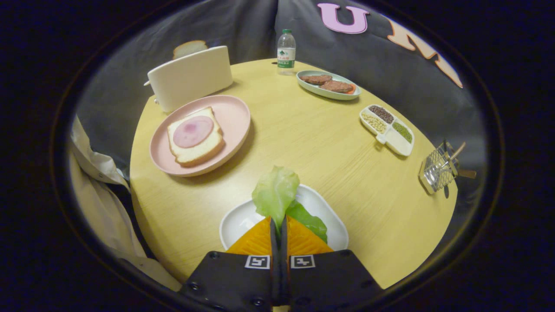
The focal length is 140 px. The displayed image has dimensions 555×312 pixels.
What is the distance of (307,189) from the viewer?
0.649 feet

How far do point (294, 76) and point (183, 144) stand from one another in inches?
16.86

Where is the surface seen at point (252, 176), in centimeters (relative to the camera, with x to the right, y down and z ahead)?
(-4.4, 2.5, 21.1)

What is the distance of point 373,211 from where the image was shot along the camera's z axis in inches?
7.24

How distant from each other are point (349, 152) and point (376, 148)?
7.0cm

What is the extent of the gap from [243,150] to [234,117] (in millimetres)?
80

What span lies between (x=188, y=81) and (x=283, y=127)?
0.908 feet

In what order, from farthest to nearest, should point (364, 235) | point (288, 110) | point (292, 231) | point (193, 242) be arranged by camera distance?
point (288, 110)
point (364, 235)
point (193, 242)
point (292, 231)

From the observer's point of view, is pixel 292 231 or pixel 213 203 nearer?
pixel 292 231

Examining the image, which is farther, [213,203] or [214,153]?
[214,153]

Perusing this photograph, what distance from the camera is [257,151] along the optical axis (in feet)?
0.790

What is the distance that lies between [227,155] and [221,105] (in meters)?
0.161

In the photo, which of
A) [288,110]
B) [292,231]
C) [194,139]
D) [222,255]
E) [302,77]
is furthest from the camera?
[302,77]

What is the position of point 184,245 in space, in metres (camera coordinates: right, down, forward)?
(-0.144, 0.143, 0.136)

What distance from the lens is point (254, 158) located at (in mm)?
232

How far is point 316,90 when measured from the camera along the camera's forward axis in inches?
12.42

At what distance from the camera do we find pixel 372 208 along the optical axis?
18.7cm

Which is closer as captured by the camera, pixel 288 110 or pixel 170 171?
pixel 170 171

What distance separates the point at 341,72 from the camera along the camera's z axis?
0.500 m

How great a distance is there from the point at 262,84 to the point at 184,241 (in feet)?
1.588

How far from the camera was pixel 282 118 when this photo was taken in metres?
0.289

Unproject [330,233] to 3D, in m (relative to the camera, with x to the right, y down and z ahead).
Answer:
(0.064, 0.109, 0.158)

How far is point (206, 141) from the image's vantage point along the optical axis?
0.206 meters
